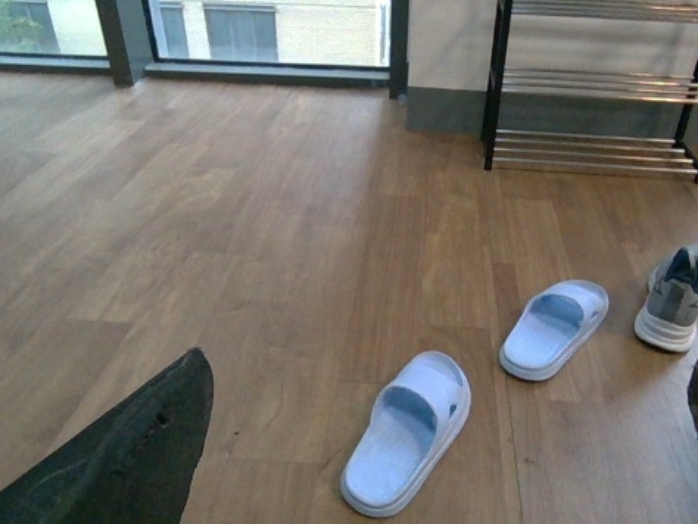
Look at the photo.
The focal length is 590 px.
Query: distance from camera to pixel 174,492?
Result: 9.1 cm
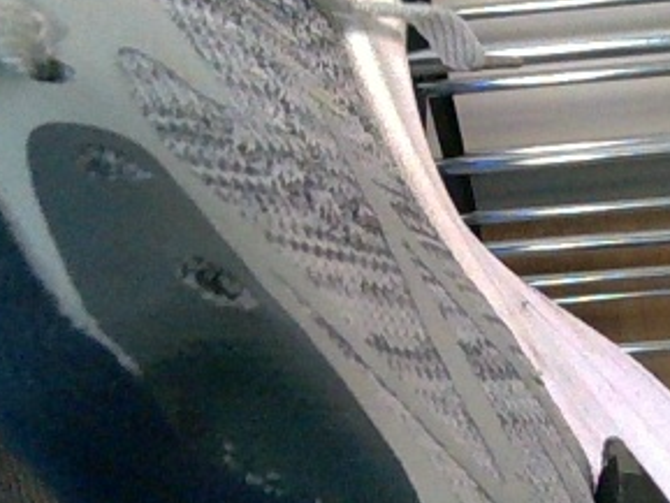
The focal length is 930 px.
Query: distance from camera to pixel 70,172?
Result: 6.6 cm
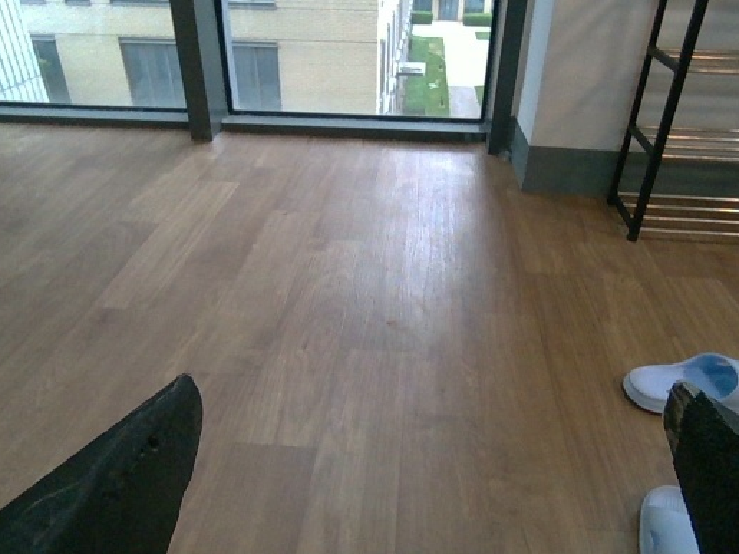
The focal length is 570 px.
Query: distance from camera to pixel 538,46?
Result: 128.0 cm
